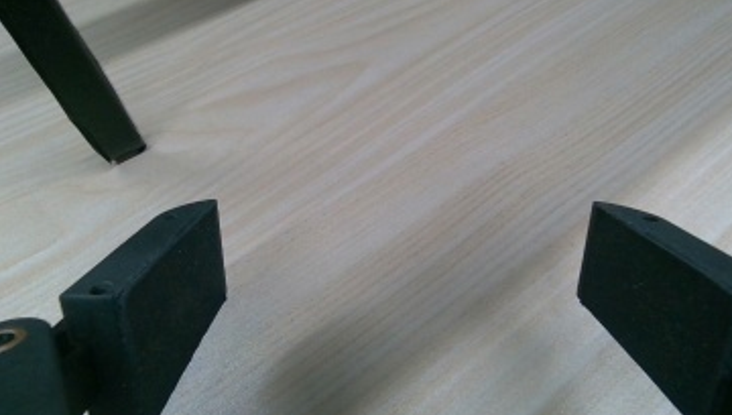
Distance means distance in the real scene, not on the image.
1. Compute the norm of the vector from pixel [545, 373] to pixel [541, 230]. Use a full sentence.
From pixel [545, 373] to pixel [541, 230] it is 52 millimeters.
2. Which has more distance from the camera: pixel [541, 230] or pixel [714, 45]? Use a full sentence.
Of pixel [714, 45] and pixel [541, 230], the more distant from the viewpoint is pixel [714, 45].
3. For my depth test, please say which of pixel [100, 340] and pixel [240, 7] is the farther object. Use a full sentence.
Of pixel [100, 340] and pixel [240, 7], the more remote from the camera is pixel [240, 7].
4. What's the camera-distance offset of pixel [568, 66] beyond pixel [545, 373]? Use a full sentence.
From the viewpoint, pixel [568, 66] is farther than pixel [545, 373] by approximately 89 millimeters.
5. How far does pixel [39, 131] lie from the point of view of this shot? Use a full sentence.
Along the camera's viewing axis, pixel [39, 131] is 212 millimeters out.
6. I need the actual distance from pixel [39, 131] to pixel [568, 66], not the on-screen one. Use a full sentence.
The distance separating pixel [39, 131] and pixel [568, 66] is roughly 262 millimeters.
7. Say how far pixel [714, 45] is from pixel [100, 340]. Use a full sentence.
A straight line from pixel [714, 45] to pixel [100, 340] would be 285 millimeters long.
